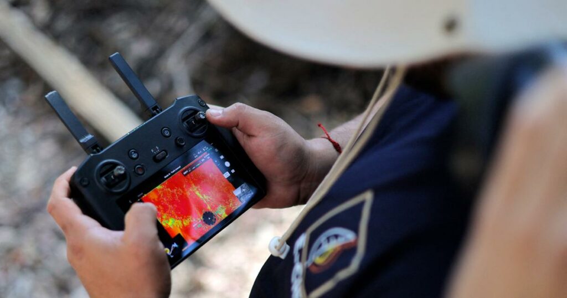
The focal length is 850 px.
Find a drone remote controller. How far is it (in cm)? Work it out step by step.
Location: (164, 170)
Edges: (45, 97), (253, 204)
Apparent span = sqrt((253 - 45)**2 + (204 - 97)**2) = 234 px
Physical span ~ 24.9 cm
Distance = focal length * physical span / apparent span = 850 * 24.9 / 234 = 90.4 cm
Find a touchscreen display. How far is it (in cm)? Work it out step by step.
Location: (196, 198)
Edges: (163, 242), (228, 157)
Apparent span = sqrt((228 - 163)**2 + (242 - 157)**2) = 107 px
Physical span ~ 11.4 cm
Distance = focal length * physical span / apparent span = 850 * 11.4 / 107 = 90.6 cm
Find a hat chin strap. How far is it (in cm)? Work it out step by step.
Location: (348, 151)
Edges: (277, 255), (404, 66)
Apparent span = sqrt((404 - 277)**2 + (255 - 66)**2) = 228 px
Physical span ~ 20.6 cm
Distance = focal length * physical span / apparent span = 850 * 20.6 / 228 = 76.8 cm
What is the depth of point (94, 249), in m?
0.807
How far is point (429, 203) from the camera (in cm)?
65.8
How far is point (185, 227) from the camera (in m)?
0.896
